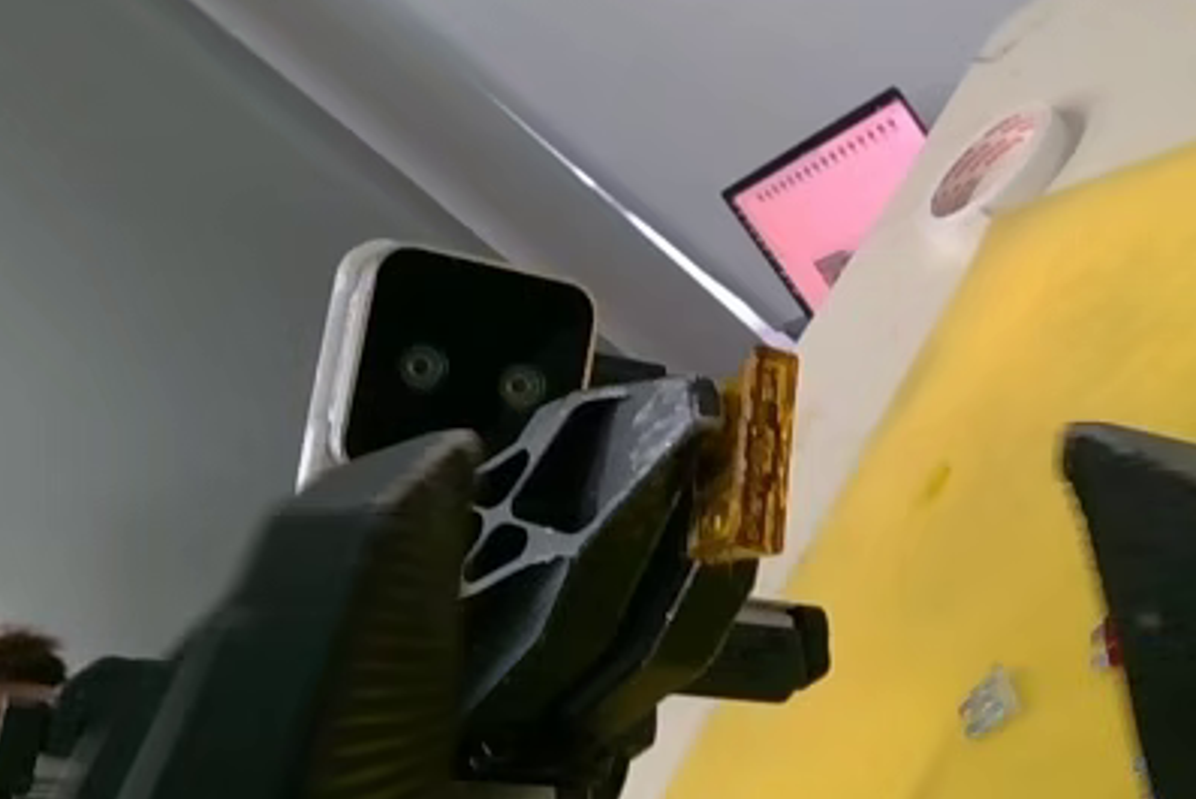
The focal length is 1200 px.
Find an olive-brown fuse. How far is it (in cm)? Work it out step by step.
Pixel: (754, 456)
Edges: (737, 560), (756, 347)
Span in the image = √((756 − 737)² + (560 − 347)²) = 214 px
Physical span ≈ 2.1 cm
Depth = focal length × physical span / span in the image = 1200 × 2.1 / 214 = 11.8 cm
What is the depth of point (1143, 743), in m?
0.091
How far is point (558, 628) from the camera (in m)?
0.130
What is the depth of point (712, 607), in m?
0.124
